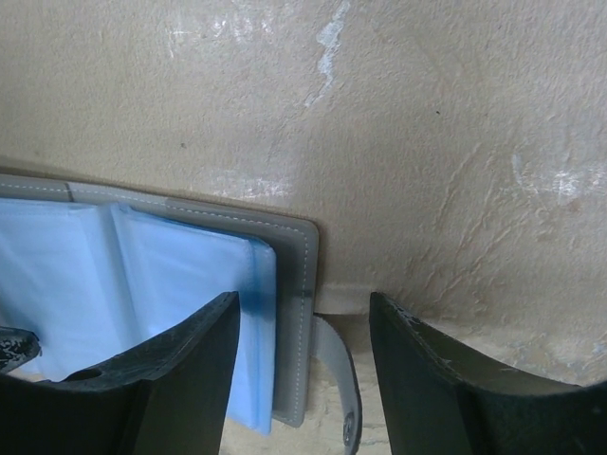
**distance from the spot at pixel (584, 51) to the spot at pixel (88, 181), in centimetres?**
17.0

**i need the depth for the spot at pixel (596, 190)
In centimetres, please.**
11.3

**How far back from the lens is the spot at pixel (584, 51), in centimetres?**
10.0

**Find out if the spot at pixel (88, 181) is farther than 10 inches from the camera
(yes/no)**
No

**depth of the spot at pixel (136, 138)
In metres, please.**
0.149

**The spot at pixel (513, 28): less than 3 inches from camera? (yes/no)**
No

